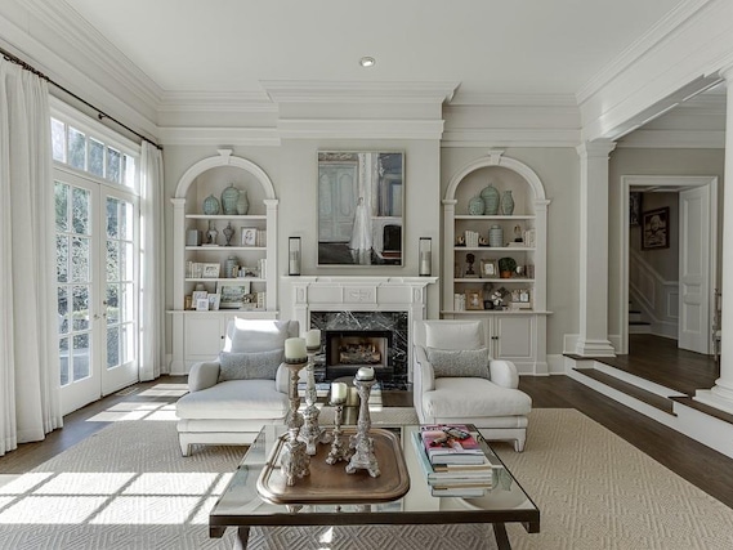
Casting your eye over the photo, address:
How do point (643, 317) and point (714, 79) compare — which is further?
point (643, 317)

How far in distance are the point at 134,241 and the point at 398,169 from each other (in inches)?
125

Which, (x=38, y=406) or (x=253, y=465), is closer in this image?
(x=253, y=465)

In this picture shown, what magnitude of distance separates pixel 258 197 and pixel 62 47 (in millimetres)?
2634

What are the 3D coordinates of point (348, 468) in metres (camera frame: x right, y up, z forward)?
(-0.08, -0.89, 2.12)

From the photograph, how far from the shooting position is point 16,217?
3313 mm

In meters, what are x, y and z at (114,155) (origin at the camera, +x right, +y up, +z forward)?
(-2.73, 1.30, 4.93)

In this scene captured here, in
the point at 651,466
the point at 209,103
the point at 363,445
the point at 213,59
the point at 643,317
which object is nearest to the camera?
the point at 363,445

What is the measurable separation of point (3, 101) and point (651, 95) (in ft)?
17.7

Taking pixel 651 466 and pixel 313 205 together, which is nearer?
pixel 651 466

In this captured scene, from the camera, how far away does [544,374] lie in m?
5.83

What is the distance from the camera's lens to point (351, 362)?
18.4ft

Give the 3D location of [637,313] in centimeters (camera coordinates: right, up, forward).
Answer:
(483, -69, 826)

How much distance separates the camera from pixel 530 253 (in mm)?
6071

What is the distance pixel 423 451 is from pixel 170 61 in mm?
4604

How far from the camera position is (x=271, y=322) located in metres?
3.95

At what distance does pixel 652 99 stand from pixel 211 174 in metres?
5.05

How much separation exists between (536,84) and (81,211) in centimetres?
506

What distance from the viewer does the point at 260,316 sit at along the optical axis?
572 centimetres

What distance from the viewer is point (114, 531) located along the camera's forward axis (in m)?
2.28

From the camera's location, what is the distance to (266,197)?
596cm

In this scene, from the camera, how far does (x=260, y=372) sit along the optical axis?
365 cm

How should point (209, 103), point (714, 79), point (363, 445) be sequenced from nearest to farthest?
point (363, 445) → point (714, 79) → point (209, 103)
